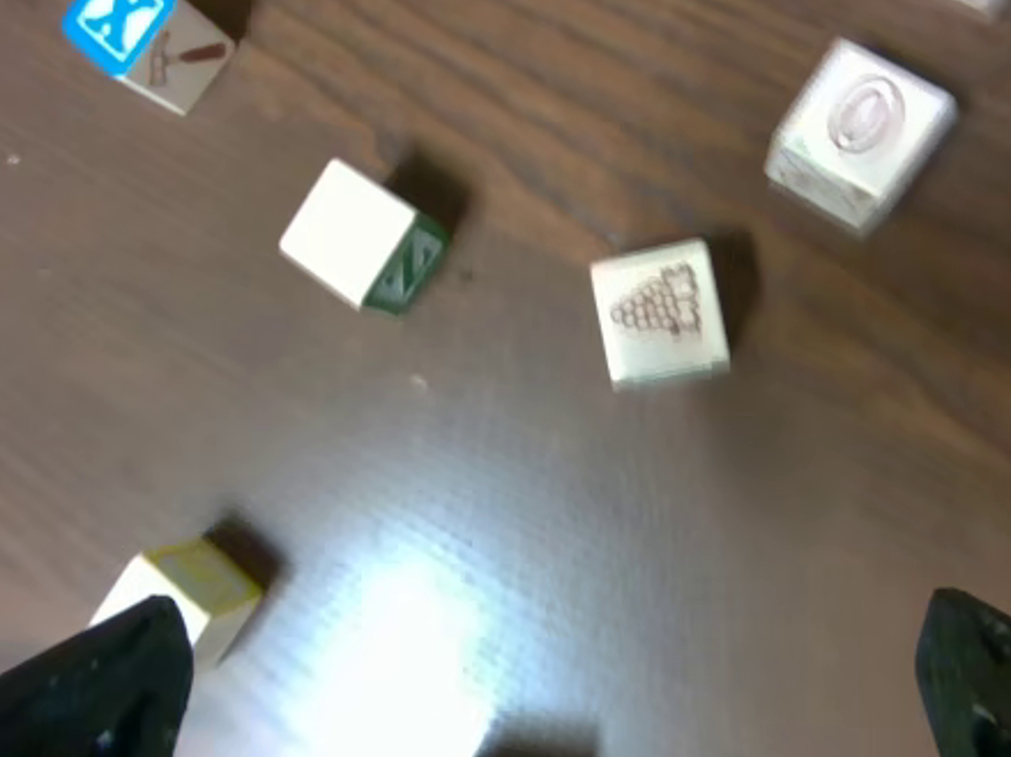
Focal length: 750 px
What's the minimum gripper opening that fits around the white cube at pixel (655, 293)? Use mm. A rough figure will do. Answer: 29 millimetres
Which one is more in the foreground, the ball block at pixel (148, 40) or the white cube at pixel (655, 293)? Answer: the white cube
